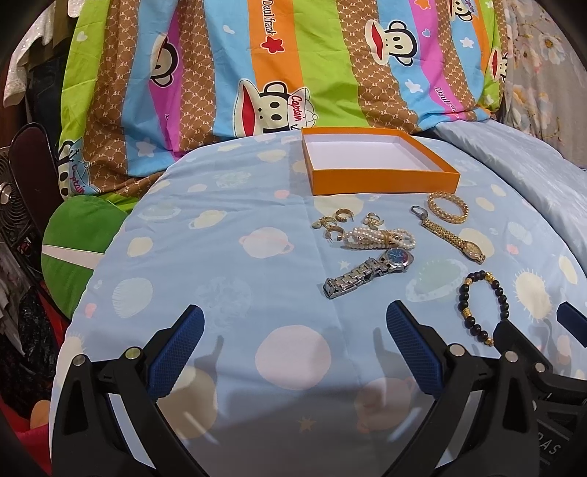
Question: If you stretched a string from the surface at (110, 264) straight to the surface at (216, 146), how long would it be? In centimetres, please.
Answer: Approx. 32.5 cm

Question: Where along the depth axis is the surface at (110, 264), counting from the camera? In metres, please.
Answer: Approx. 0.194 m

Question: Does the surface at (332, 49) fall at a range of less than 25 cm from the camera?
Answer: No

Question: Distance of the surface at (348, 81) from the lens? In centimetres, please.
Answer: Approx. 48.7 cm

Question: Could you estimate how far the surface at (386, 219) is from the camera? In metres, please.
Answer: Approx. 0.219 m

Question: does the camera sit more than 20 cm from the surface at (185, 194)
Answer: Yes

